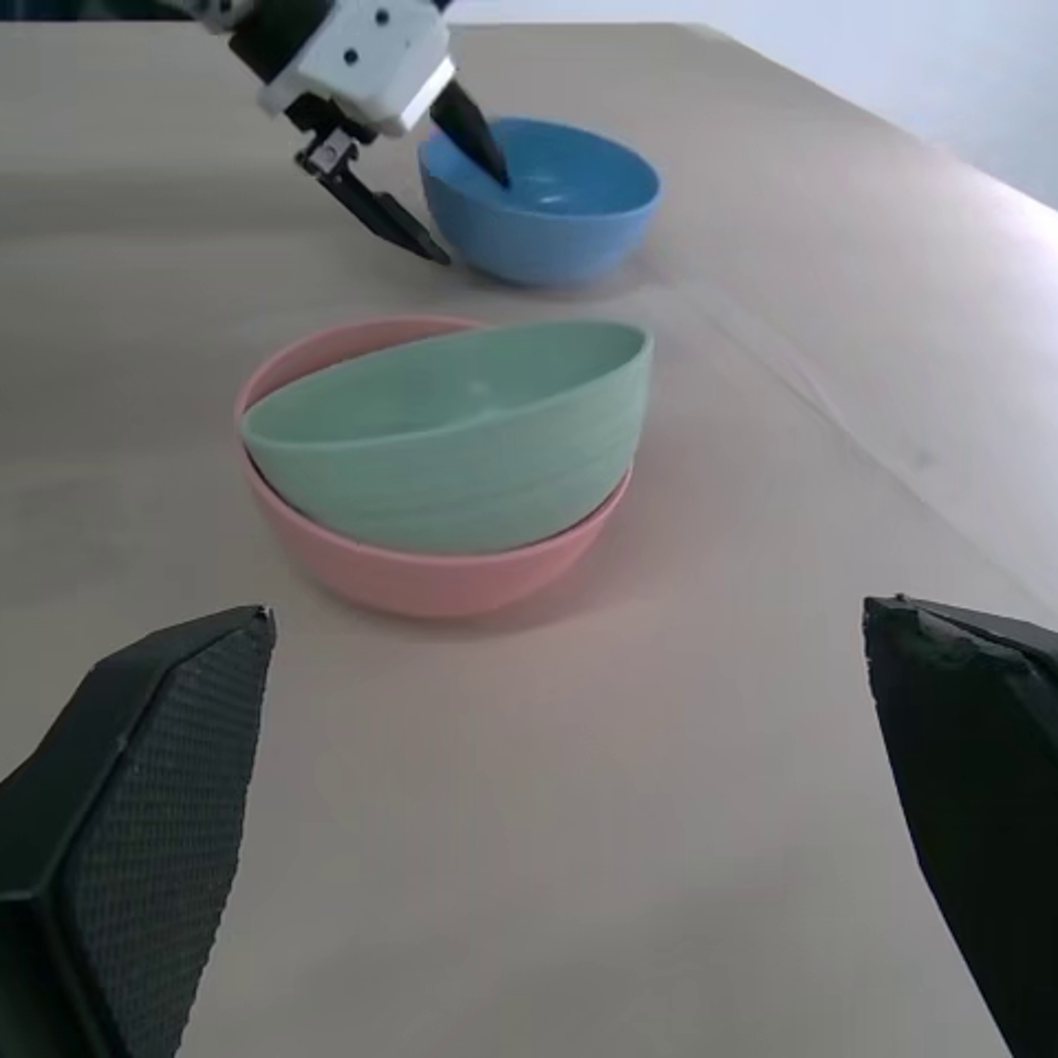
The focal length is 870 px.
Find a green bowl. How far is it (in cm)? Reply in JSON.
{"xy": [472, 441], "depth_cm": 24.2}
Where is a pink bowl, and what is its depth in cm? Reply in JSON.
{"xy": [400, 583], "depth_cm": 27.0}
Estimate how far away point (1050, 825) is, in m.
0.066
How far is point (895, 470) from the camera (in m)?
0.391
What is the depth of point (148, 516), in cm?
30.4
